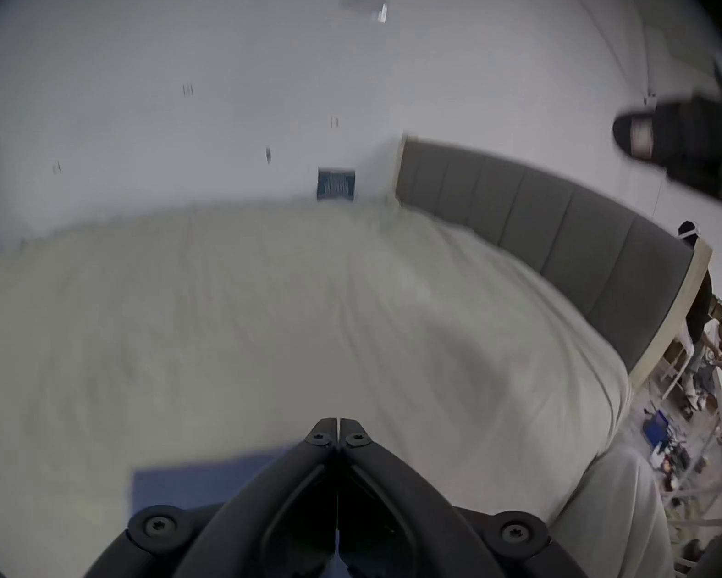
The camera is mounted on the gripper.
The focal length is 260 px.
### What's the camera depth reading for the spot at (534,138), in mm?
Approximately 1445 mm

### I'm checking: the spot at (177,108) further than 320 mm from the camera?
Yes

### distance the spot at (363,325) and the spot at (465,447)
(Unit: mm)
Approximately 224 mm

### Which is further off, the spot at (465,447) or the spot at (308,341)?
The spot at (308,341)

